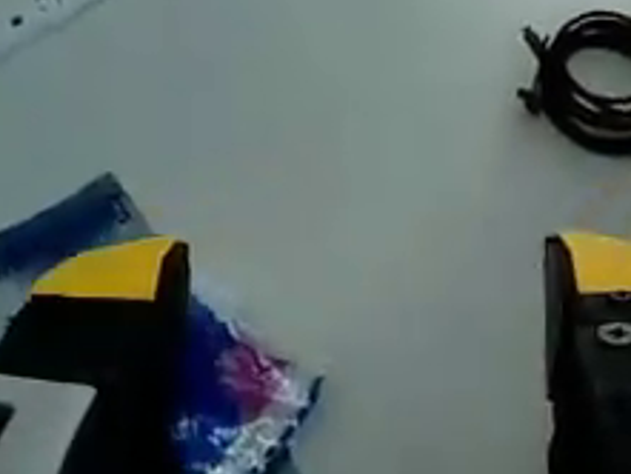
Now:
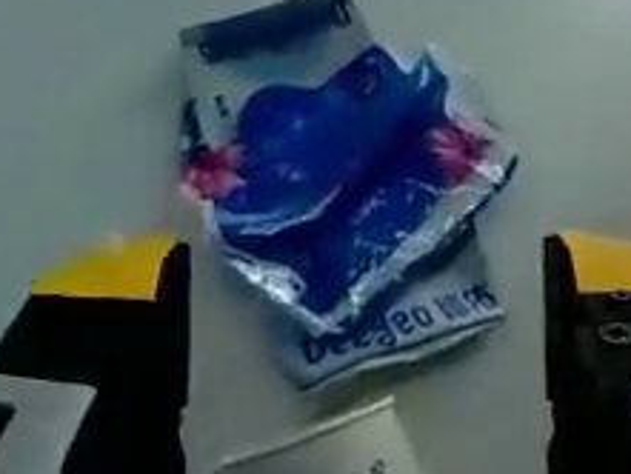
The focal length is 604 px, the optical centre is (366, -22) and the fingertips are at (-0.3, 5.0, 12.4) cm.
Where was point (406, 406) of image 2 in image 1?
out of view
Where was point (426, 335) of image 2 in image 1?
out of view
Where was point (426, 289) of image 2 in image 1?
out of view
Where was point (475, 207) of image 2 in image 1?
[280, 437]
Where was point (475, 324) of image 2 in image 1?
out of view
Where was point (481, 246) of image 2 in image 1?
[298, 471]
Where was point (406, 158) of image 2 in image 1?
[197, 390]
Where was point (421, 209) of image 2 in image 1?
[219, 447]
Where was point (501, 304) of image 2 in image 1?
out of view
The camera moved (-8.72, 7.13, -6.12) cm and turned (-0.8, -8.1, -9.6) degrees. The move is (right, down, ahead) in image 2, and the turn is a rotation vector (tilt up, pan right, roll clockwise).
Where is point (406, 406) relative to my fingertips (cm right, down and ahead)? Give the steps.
Match in image 1: out of view, so can't triangulate
Depth: about 21.0 cm
Right of the camera: about 1.7 cm
Down from the camera: about 18.3 cm
From the fingertips = (right, down, depth) - fingertips = (1.7, 18.3, 21.0) - (-0.3, 5.0, 12.4) = (2.0, 13.3, 8.6) cm
Between the fingers? no
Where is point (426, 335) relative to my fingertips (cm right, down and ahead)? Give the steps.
Match in image 1: out of view, so can't triangulate
Depth: about 21.7 cm
Right of the camera: about 2.5 cm
Down from the camera: about 14.7 cm
From the fingertips = (right, down, depth) - fingertips = (2.5, 14.7, 21.7) - (-0.3, 5.0, 12.4) = (2.8, 9.7, 9.3) cm
Between the fingers? no
